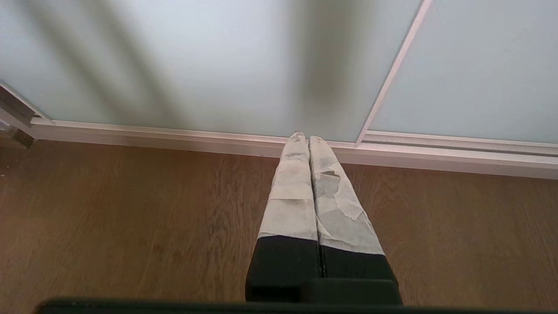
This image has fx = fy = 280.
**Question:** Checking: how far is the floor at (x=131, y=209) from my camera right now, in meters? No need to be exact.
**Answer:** Around 0.70 m.

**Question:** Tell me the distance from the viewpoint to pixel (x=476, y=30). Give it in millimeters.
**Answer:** Around 401 mm.

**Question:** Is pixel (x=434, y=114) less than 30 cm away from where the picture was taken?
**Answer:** No.

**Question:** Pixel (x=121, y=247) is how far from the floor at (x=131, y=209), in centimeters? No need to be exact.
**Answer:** Around 9 cm.

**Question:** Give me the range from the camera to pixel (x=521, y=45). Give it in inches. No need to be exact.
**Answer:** Around 16 in.

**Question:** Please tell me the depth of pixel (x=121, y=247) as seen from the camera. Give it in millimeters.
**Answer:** Around 661 mm.

